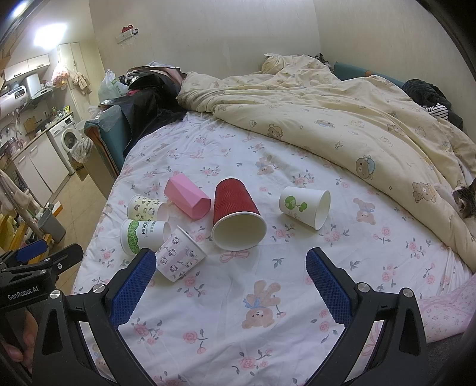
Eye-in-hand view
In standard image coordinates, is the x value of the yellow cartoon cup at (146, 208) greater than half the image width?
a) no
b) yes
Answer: a) no
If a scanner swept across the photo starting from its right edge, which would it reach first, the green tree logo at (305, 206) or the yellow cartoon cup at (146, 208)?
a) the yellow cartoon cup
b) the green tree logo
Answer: b) the green tree logo
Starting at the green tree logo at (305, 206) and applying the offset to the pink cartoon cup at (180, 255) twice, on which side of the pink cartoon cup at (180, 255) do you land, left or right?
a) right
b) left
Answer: b) left
